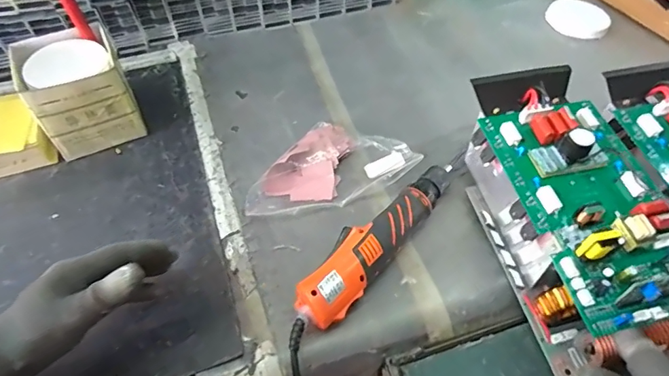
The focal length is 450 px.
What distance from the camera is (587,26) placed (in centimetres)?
73.0

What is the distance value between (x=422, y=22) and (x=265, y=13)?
265 millimetres

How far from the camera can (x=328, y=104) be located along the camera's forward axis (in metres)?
0.626

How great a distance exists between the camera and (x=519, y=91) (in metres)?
0.473

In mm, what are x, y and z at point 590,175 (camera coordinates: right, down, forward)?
(240, -12, 414)

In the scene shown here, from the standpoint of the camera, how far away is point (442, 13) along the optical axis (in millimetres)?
780

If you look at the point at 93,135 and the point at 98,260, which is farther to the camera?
the point at 93,135

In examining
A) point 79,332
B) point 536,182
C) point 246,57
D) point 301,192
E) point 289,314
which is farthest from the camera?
point 246,57

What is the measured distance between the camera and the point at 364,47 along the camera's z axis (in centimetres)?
71.8

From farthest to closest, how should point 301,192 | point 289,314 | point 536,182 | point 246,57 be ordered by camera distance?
point 246,57, point 301,192, point 289,314, point 536,182

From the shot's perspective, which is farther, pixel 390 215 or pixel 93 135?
pixel 93 135

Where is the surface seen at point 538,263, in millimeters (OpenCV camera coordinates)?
(204, 76, 442)

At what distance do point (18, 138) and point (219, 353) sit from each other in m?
0.375

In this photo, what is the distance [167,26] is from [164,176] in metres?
0.298

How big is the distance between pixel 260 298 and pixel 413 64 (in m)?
0.432

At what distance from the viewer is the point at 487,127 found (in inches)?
17.62

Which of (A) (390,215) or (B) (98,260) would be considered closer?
(B) (98,260)

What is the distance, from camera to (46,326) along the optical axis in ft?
1.120

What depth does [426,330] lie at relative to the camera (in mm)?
440

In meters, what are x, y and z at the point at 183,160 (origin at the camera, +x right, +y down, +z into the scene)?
(-0.195, -0.035, 0.577)

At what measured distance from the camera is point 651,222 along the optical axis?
364 mm

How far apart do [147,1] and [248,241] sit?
0.426 meters

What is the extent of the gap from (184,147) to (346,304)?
1.029 feet
